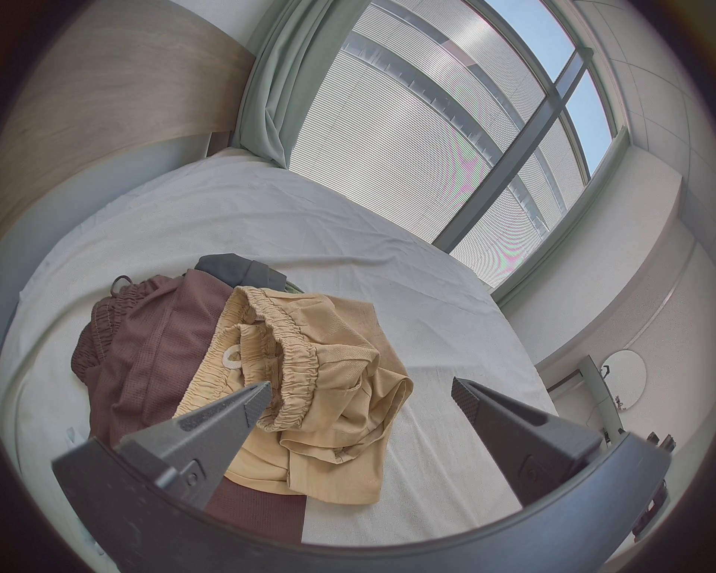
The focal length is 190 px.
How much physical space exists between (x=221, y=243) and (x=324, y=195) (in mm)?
644

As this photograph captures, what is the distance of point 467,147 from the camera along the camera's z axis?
100.0 cm

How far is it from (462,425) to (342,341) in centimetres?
37.7

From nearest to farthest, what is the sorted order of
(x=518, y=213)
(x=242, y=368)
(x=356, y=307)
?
(x=242, y=368), (x=356, y=307), (x=518, y=213)

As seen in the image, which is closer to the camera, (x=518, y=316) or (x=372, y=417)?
(x=372, y=417)

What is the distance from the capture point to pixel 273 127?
68.9 cm

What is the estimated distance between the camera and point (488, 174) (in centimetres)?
114.5

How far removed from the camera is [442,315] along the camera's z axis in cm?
63.2

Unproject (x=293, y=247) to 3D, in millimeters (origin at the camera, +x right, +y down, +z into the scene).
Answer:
(-155, -96, 452)

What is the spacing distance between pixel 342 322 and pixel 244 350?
0.110m

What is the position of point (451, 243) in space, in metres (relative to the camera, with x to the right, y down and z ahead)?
(0.734, -0.343, 1.402)

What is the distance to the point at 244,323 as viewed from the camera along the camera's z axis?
0.217 m

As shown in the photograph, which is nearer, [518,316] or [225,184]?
[225,184]

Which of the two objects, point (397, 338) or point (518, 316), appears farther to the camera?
point (518, 316)

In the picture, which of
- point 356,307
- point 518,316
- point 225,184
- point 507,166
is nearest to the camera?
point 356,307

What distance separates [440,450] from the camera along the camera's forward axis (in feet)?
0.898

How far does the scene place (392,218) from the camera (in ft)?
4.322

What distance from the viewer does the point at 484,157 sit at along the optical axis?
1.052 metres

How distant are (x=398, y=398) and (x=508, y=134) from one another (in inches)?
69.62

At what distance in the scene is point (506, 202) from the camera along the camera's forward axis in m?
1.199

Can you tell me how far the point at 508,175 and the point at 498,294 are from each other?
1.198m

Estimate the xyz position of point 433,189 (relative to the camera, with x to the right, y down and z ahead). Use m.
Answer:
(0.526, -0.678, 1.199)

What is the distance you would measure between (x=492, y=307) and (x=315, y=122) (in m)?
1.526
